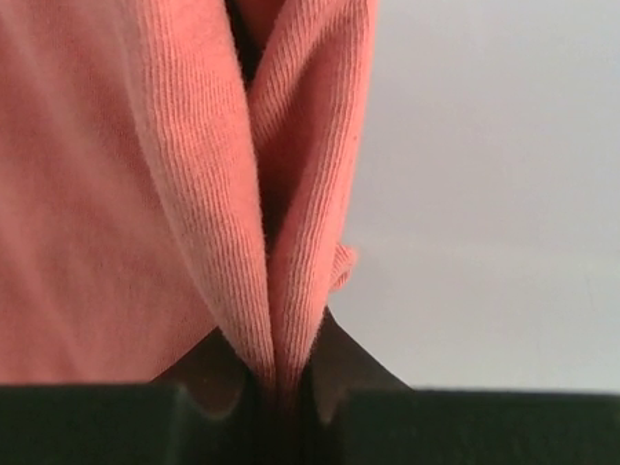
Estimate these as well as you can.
From the viewpoint of this photo, point (166, 191) is 8.2 centimetres away.
From the viewpoint of this photo, point (550, 319) is 30.3 centimetres away.
From the viewpoint of this photo, point (565, 127) is 28.7 centimetres away.
From the viewpoint of this photo, point (295, 312) is 9.1 centimetres away.
From the viewpoint of this photo, point (201, 154) is 8.2 centimetres away.
From the viewpoint of this photo, point (207, 281) is 8.6 centimetres away.
Measured from the camera, point (299, 28) is 8.7 centimetres away.
